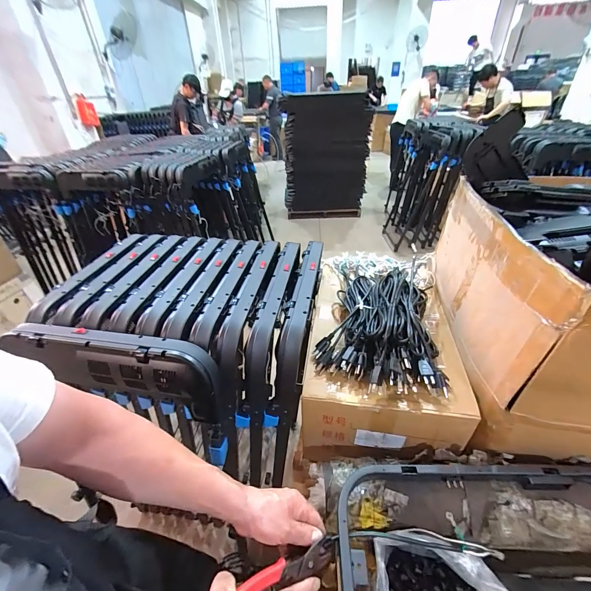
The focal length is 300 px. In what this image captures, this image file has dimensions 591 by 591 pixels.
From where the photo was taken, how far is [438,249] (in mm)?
900

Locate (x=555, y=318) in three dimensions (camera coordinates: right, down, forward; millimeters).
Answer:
(383, 34, 441)

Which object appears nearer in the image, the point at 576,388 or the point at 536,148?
the point at 576,388

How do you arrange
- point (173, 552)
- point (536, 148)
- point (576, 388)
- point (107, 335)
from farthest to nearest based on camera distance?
point (536, 148)
point (173, 552)
point (107, 335)
point (576, 388)

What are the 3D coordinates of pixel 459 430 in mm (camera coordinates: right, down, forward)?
(316, 260, 576)

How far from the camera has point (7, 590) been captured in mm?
233

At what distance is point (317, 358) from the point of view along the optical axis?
0.684 meters

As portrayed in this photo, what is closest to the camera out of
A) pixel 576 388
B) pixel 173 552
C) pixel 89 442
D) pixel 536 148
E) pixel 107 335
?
pixel 89 442

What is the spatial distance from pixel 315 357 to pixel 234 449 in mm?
284

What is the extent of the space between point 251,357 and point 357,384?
22.9 centimetres

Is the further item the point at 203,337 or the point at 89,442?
the point at 203,337

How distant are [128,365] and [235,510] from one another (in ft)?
1.045

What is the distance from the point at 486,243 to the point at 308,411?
51.1 centimetres

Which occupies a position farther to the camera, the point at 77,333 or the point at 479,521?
the point at 77,333

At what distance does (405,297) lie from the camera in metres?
0.727

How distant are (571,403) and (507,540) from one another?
9.85 inches

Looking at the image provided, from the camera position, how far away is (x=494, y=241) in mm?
585

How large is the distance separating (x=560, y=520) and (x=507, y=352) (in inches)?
10.59

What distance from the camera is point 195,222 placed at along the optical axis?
1959 mm

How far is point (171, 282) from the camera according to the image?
74.3 centimetres

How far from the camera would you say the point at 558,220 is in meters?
0.634

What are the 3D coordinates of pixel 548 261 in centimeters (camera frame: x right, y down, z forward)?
(37.5, -5.0, 44.3)

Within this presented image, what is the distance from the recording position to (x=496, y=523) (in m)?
0.495
